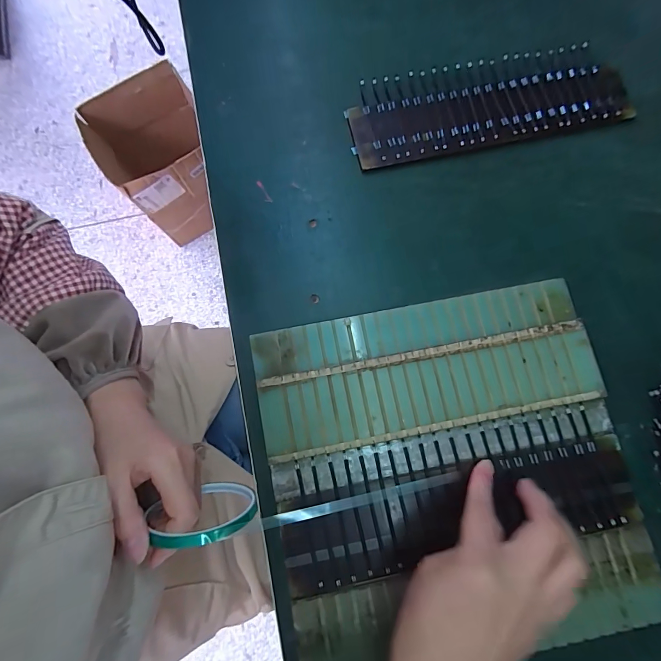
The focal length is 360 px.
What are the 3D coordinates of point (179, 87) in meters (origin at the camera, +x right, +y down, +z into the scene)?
(-0.396, -0.635, 0.945)

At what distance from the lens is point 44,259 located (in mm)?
312

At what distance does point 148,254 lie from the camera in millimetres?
1110

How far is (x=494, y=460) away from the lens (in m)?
0.278

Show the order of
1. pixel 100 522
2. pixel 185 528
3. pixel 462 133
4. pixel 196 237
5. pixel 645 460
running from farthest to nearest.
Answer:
pixel 196 237 > pixel 462 133 > pixel 645 460 > pixel 185 528 > pixel 100 522

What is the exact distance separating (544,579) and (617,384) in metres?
0.178

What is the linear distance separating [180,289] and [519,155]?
0.983 m

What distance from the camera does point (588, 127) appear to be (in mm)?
337

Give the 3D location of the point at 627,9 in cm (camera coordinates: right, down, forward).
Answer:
(30.9, -33.4, 37.5)

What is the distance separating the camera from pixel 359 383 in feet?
0.933

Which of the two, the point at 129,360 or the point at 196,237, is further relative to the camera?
the point at 196,237

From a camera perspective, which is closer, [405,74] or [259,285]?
[259,285]

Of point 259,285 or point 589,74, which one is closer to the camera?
point 259,285

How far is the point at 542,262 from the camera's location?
12.24 inches

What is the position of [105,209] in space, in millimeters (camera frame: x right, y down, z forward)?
(-712, -383, 1141)

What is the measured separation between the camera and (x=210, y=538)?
0.245m

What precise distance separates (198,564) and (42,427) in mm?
249

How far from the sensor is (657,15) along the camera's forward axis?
378mm

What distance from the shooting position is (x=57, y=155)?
46.33 inches

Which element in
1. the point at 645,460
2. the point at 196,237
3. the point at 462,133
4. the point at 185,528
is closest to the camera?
the point at 185,528

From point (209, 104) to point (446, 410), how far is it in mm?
345

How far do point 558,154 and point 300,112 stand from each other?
0.796ft

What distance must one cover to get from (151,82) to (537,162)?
993mm
